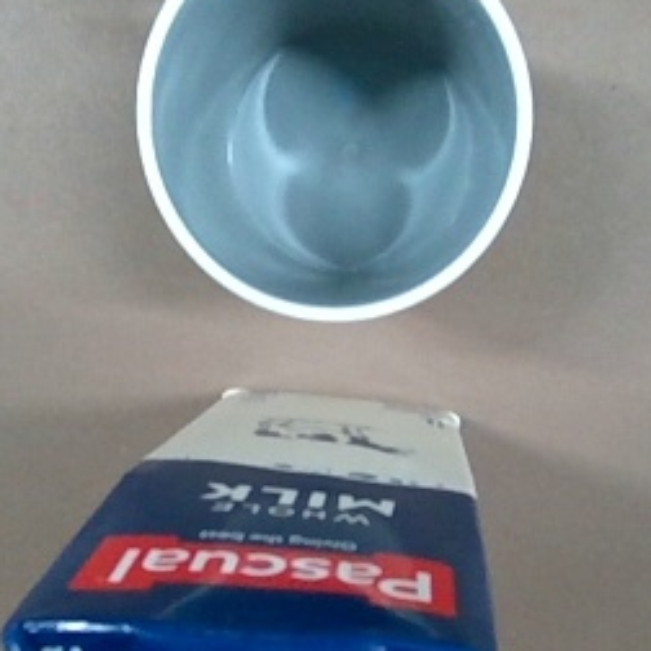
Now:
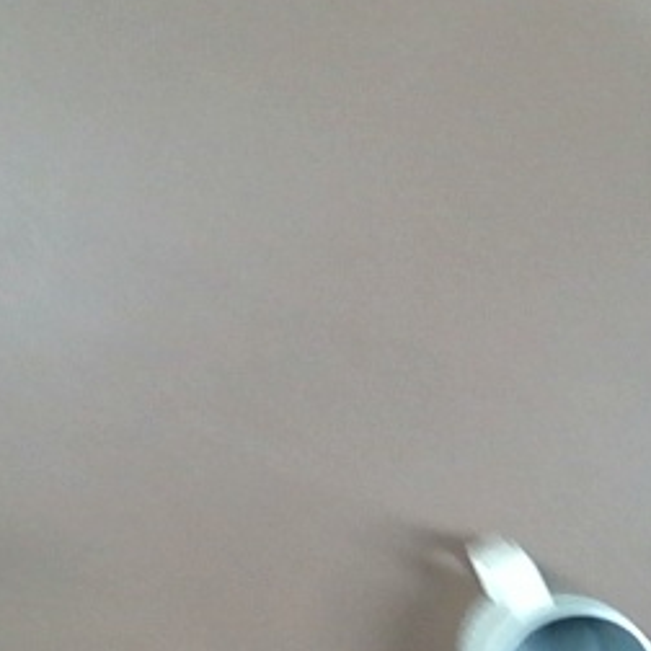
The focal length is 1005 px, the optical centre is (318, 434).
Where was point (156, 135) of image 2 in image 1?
out of view
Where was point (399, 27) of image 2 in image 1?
out of view
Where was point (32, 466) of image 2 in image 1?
out of view
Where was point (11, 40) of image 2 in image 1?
out of view
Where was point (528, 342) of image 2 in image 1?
out of view
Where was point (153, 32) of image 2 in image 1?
out of view
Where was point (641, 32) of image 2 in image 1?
out of view
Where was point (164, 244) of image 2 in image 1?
out of view
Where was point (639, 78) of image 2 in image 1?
out of view
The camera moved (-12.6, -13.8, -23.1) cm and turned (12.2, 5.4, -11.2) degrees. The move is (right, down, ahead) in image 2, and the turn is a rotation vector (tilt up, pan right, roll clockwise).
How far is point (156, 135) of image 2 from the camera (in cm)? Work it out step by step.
Same point in image 1: out of view, so can't triangulate
Depth ≈ 54.6 cm
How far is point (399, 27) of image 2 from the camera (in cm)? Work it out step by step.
Same point in image 1: out of view, so can't triangulate
Depth ≈ 54.6 cm
